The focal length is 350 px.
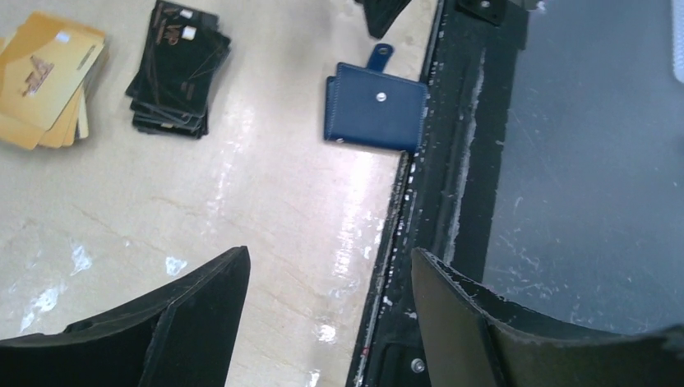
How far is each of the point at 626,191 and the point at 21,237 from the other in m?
0.680

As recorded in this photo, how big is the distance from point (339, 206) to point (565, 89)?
0.369 m

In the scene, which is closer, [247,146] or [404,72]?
[247,146]

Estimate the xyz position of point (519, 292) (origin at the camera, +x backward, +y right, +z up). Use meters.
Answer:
(-0.396, 0.202, -0.114)

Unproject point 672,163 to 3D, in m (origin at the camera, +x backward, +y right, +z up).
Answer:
(-0.522, 0.501, 0.045)

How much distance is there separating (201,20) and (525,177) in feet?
1.299

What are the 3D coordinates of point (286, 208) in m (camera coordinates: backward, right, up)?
(-0.344, -0.054, -0.014)

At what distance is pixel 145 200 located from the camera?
308mm

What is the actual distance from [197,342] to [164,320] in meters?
0.021

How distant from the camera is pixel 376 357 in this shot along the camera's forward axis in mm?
340

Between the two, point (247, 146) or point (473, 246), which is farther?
point (473, 246)

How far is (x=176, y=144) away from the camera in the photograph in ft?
1.064

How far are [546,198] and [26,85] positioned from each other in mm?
530

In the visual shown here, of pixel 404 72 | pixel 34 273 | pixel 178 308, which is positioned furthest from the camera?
pixel 404 72

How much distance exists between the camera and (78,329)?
7.0cm

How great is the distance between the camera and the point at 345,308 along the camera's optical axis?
1.126ft

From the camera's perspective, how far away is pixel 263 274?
12.85 inches

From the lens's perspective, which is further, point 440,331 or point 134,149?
point 134,149

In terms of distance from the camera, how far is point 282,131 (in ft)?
1.170

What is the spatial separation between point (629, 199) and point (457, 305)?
0.539 m

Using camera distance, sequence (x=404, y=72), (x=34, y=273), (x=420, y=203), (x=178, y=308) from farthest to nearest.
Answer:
(x=404, y=72) > (x=420, y=203) > (x=34, y=273) > (x=178, y=308)

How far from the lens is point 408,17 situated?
431 millimetres

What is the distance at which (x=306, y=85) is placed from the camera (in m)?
0.373
